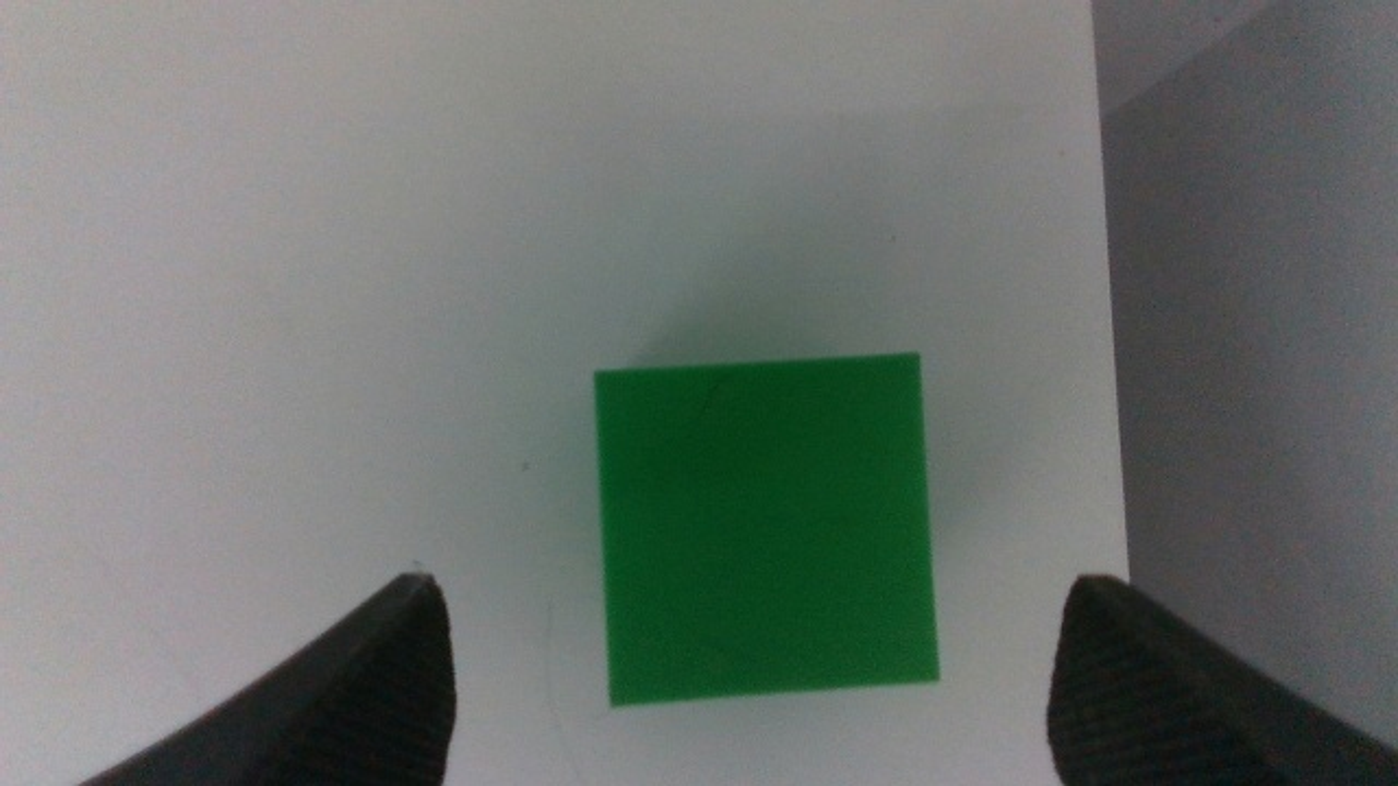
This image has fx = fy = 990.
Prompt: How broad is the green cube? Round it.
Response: 0.05 meters

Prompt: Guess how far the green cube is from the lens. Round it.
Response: 0.14 meters

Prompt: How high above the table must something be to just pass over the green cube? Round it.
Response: 0.06 meters

